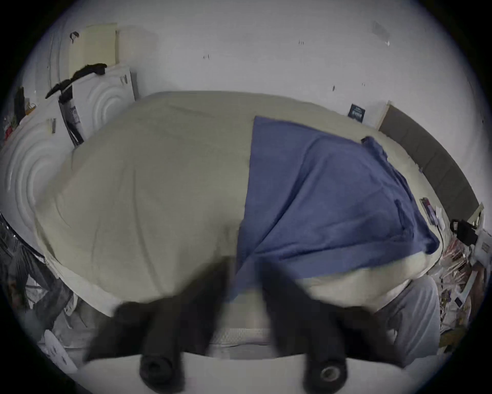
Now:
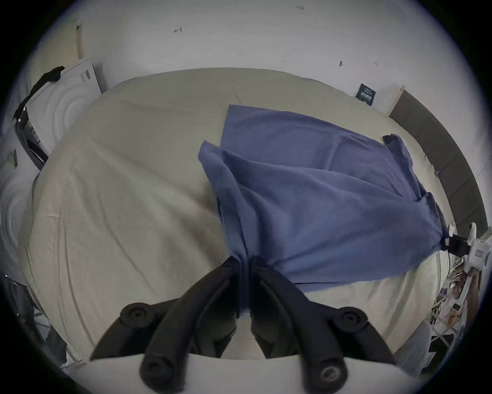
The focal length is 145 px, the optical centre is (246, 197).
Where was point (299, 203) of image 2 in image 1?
[313, 141]
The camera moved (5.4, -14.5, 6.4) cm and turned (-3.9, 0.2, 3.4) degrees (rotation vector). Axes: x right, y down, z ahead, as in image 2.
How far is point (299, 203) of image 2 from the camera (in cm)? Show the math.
In image 1: (313, 141)
Lens distortion: too large to triangulate
Depth ≈ 18.5 cm
